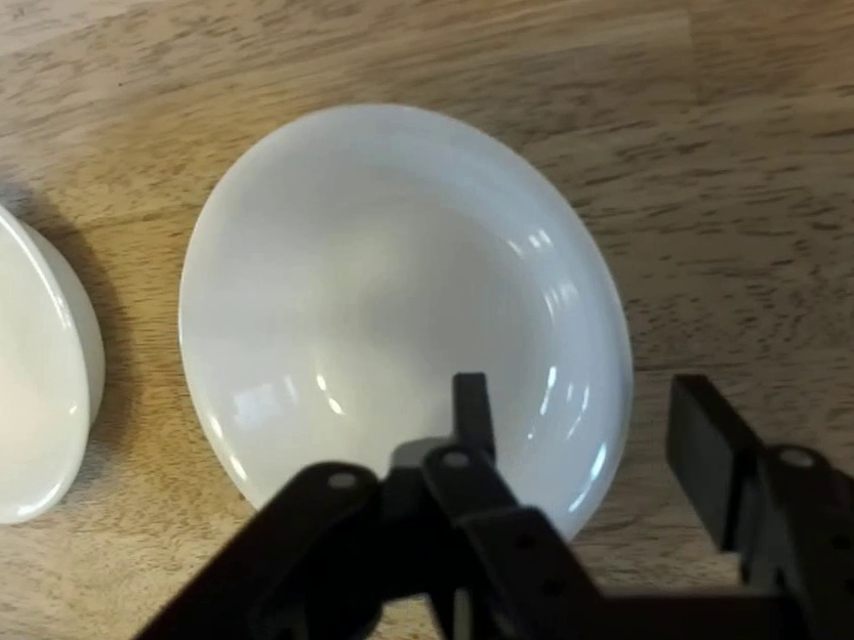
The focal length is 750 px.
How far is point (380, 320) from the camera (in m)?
0.224
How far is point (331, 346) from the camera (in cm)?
23.0
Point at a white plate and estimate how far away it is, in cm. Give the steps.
Location: (396, 266)
Opposite edges: (180, 291), (626, 335)
Size in the image = √((626 - 180)² + (335 - 291)²) = 448 px
Real size ≈ 12.7 cm
Distance = focal length × real size / size in the image = 750 × 12.7 / 448 = 21.3 cm
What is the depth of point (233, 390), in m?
0.227
